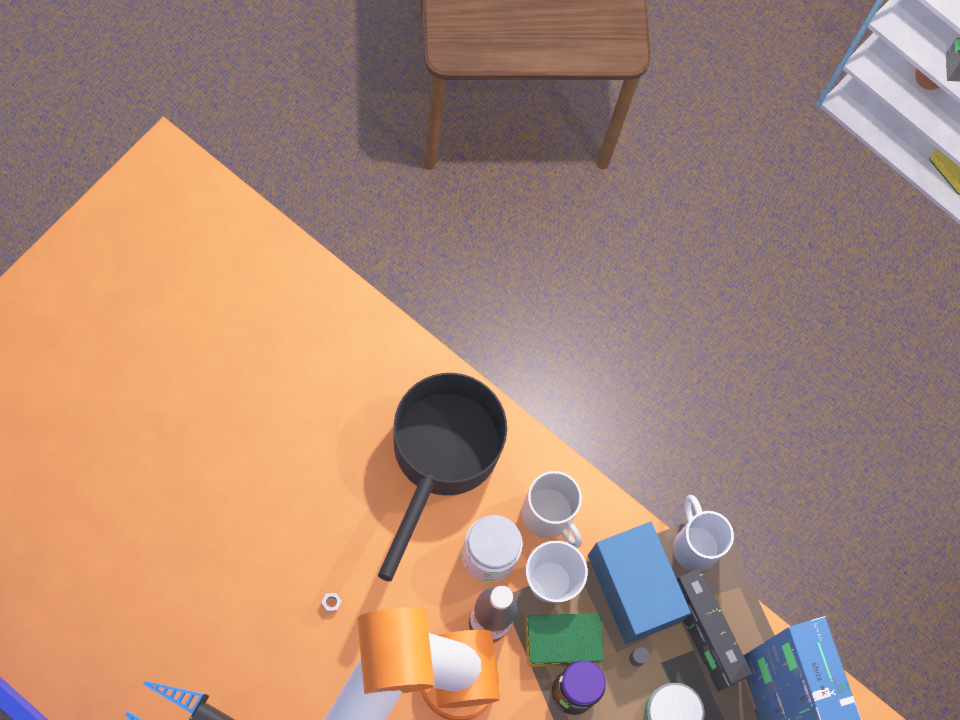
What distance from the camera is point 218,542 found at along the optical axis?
254.1cm

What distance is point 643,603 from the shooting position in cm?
246.0

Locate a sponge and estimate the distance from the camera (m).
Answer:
(563,639), 2.495 m

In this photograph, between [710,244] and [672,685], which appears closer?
[672,685]

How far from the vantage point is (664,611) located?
2.459 metres

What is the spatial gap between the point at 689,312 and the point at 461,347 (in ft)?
1.630

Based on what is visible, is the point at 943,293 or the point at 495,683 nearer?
the point at 495,683

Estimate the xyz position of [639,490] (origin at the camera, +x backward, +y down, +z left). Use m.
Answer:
(-3.498, 0.269, -0.329)

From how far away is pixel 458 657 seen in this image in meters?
2.249

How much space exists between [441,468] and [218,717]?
0.559 metres

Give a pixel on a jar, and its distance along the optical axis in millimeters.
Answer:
(491, 548), 2464 millimeters

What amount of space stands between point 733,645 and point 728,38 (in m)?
1.803

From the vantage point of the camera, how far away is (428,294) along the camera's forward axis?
3595mm

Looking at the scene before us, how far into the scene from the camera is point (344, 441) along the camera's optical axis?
2603 millimetres

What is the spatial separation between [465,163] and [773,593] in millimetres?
1128

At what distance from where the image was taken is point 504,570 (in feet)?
8.127

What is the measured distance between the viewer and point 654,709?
8.130ft

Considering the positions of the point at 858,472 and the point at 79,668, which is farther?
the point at 858,472

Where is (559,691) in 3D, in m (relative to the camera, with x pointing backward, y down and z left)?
(-2.420, 0.473, -0.114)
